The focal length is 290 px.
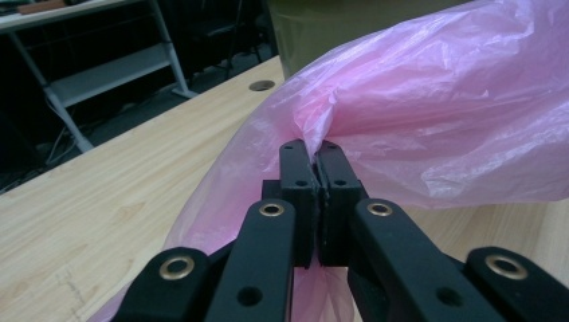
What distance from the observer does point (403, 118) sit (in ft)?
0.374

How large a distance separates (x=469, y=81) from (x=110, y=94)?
7.563 ft

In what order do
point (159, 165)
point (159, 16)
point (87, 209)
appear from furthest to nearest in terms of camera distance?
point (159, 16), point (159, 165), point (87, 209)

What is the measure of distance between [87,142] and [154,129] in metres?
1.586

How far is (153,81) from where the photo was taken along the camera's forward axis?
85.32 inches

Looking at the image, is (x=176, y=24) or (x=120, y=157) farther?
(x=176, y=24)

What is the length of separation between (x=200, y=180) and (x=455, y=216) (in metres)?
0.272

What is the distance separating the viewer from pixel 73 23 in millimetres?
1627

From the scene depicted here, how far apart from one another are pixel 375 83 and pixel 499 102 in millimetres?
50

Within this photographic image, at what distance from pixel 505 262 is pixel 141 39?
2263mm

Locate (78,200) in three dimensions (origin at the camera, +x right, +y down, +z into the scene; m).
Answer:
(-0.245, 0.047, 0.344)

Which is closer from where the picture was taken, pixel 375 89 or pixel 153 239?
pixel 375 89

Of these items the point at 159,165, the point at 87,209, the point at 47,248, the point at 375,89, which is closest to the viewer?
the point at 375,89

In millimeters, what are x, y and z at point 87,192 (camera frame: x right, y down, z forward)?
(-241, 38, 354)

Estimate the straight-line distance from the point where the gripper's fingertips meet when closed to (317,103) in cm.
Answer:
3.0

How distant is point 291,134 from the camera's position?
0.377 feet

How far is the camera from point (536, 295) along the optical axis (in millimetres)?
50

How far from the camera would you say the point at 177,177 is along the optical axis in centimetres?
35.6

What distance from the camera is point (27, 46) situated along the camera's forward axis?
4.907 feet

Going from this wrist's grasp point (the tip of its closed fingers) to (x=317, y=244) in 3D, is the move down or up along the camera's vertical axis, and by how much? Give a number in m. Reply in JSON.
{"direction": "down", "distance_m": 0.018}

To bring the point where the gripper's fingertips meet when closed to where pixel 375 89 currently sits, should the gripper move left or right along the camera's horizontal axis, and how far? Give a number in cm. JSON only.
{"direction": "right", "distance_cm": 2.5}

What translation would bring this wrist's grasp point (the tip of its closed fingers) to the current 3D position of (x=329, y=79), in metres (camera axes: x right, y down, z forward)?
(0.009, -0.041, 0.006)

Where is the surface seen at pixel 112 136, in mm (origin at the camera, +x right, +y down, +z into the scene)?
(-1078, -157, 1811)

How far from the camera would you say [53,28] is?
157.5 centimetres

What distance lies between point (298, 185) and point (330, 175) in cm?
1.1

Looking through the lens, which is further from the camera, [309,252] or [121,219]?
[121,219]

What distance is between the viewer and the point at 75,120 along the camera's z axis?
1869mm
